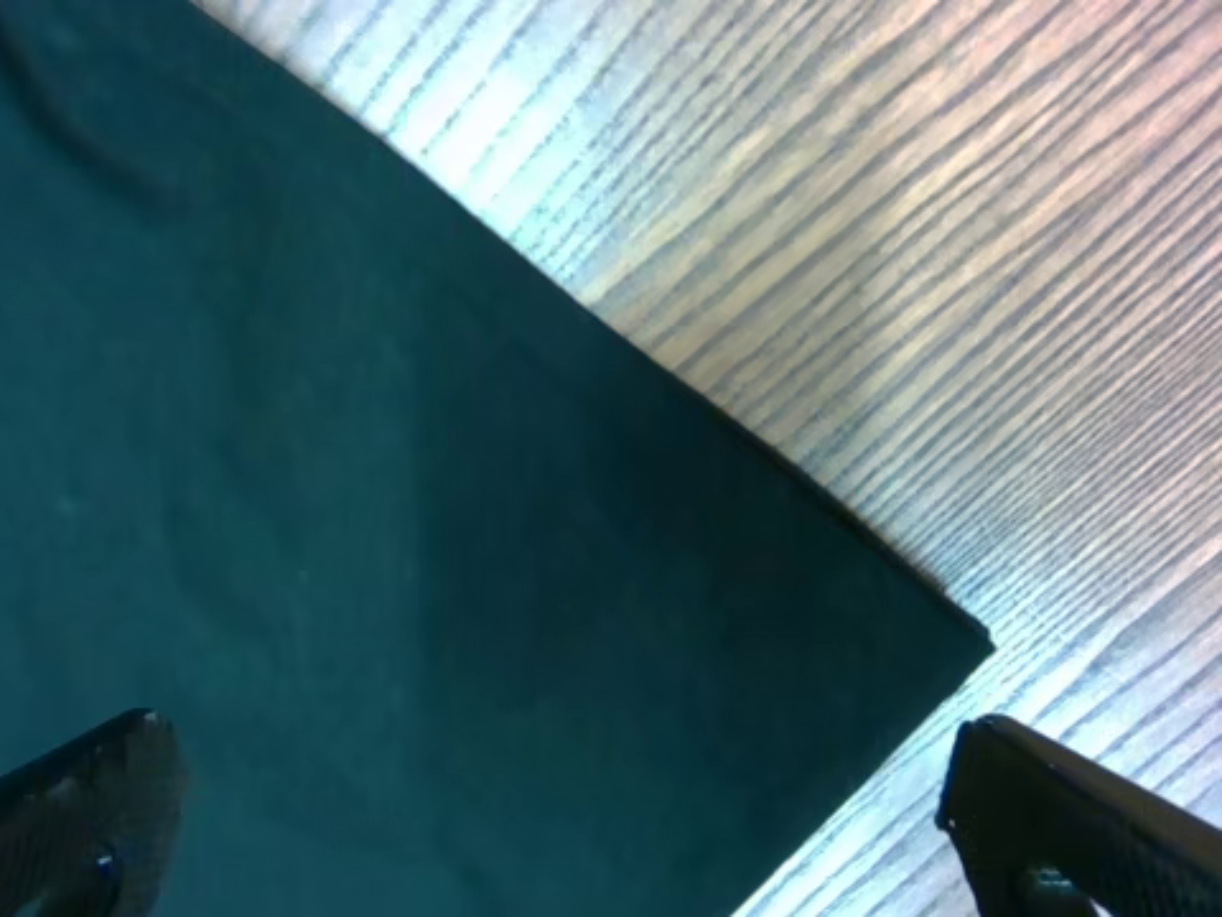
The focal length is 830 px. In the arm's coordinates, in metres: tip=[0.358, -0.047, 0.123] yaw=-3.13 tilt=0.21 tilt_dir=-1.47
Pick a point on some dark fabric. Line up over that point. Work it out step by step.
Dark fabric: at (222, 462)
Going straight down, the gripper lands at: (574, 481)
Gap right in the image ≈ -0.096 m
Gap up in the image ≈ 0.003 m
Image right, in the arm's axes = (cos(yaw), sin(yaw)) = (cos(-3.13), sin(-3.13)) = (-1.000, -0.012)
Image up, in the arm's axes = (-sin(yaw), cos(yaw)) = (0.012, -1.000)
Move = gap right * image right + gap up * image up = -0.096 * (-1.000, -0.012) + 0.003 * (0.012, -1.000) = (0.096, -0.002) m
Target = tip + move = (0.358, -0.047) + (0.096, -0.002) = (0.454, -0.049) m
Distance to move = sqrt(0.096^2 + (-0.002)^2) = 0.096 m
Lined up before the move (within 0.02 m)? 0.096 >= 0.02, so no
